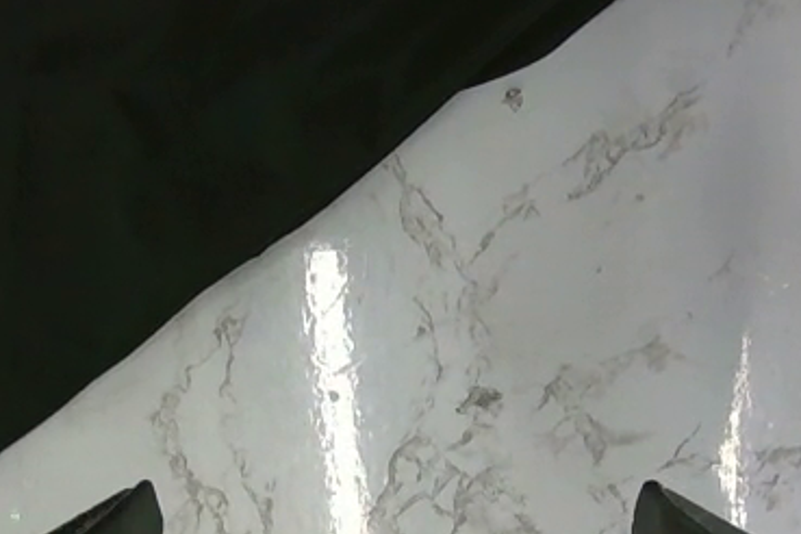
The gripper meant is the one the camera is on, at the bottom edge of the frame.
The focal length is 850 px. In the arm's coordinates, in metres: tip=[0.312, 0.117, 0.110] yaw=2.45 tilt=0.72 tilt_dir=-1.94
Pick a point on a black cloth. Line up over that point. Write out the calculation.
Black cloth: at (24, 103)
Spot straight below the gripper: (488, 403)
Gap right in the image ≈ -0.133 m
Gap up in the image ≈ 0.086 m
Image right, in the arm's axes = (cos(yaw), sin(yaw)) = (cos(2.45), sin(2.45)) = (-0.770, 0.638)
Image up, in the arm's axes = (-sin(yaw), cos(yaw)) = (-0.638, -0.770)
Move = gap right × image right + gap up × image up = -0.133 × (-0.770, 0.638) + 0.086 × (-0.638, -0.770) = (0.048, -0.151) m
New position = tip + move = (0.312, 0.117) + (0.048, -0.151) = (0.360, -0.034) m
Distance to move = √(0.048² + (-0.151)²) = 0.158 m
Lined up to begin with (within 0.02 m)? 0.158 ≥ 0.02, so no
